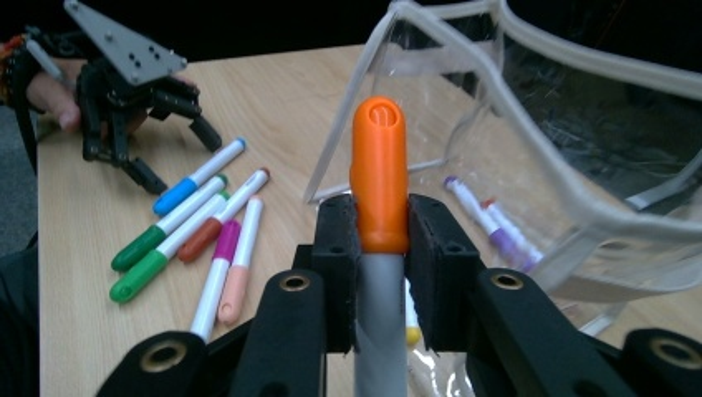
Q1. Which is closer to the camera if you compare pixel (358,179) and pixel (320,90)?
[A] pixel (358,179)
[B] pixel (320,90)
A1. [A] pixel (358,179)

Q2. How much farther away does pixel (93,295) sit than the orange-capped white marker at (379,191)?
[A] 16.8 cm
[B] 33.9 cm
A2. [A] 16.8 cm

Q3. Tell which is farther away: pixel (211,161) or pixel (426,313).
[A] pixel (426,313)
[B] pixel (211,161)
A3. [B] pixel (211,161)

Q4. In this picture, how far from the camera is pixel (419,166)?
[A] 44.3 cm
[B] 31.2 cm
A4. [A] 44.3 cm

